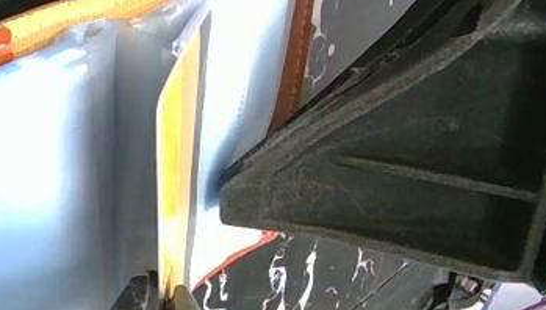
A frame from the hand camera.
Input: how far away is the spot at pixel <161, 100> from the camera in this shot
Use a full sentence.
Output: The distance between the lens and the spot at pixel <161, 100> is 12.0 centimeters.
Input: how far away is the spot at pixel <380, 182> from the camera in this shot
Use a full sentence.
Output: The distance between the lens and the spot at pixel <380, 182> is 17.7 centimeters.
Input: how far away is the spot at pixel <363, 263> from the camera in this shot
Use a full sentence.
Output: The distance between the lens and the spot at pixel <363, 263> is 32.6 centimeters.
